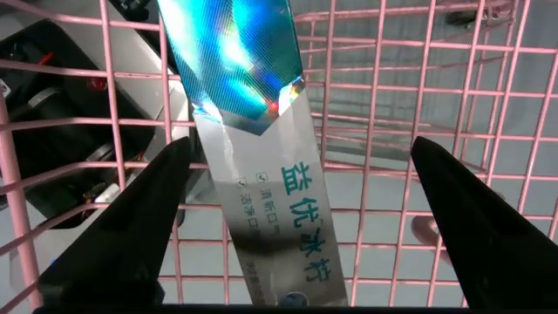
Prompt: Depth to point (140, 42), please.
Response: 53.6 centimetres

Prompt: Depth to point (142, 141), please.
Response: 59.0 centimetres

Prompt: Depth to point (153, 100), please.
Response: 55.2 centimetres

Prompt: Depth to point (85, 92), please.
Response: 58.4 centimetres

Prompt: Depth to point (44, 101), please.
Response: 56.7 centimetres

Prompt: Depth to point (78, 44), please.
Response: 53.5 centimetres

